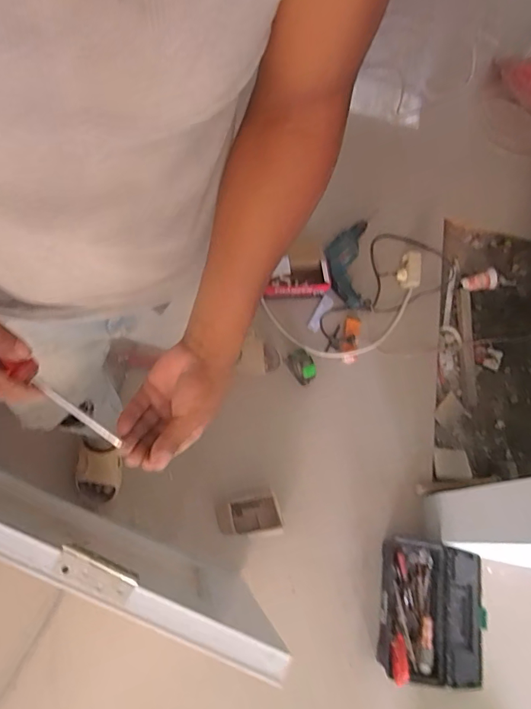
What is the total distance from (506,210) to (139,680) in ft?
6.250

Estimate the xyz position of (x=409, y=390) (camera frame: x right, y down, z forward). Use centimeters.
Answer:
(41.4, 11.2, 135.8)

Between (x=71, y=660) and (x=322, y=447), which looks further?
(x=322, y=447)

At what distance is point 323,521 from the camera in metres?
1.179

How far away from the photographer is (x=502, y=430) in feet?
4.613

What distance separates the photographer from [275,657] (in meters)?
0.513

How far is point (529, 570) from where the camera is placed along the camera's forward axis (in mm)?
1222

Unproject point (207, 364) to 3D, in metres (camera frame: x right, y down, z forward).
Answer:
(-0.058, 0.011, 0.435)

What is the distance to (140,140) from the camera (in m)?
0.257

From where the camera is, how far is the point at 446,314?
5.026 ft

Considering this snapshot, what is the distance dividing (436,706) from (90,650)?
2.652 ft

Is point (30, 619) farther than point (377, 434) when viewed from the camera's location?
No

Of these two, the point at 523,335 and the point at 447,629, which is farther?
the point at 523,335

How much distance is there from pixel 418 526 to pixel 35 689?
3.090 feet

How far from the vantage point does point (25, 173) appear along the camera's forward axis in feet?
0.810

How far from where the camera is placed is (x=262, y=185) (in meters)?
0.407

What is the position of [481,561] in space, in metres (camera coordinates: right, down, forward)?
(0.549, 0.536, 1.188)

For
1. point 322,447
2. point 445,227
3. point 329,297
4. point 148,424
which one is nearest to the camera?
point 148,424

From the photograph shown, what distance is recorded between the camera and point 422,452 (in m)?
1.286

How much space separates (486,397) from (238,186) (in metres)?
1.301

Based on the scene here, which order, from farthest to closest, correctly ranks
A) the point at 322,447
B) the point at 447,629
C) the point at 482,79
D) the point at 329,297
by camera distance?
1. the point at 482,79
2. the point at 329,297
3. the point at 322,447
4. the point at 447,629

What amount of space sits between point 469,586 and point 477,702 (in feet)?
0.806

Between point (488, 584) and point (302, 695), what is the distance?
550 millimetres
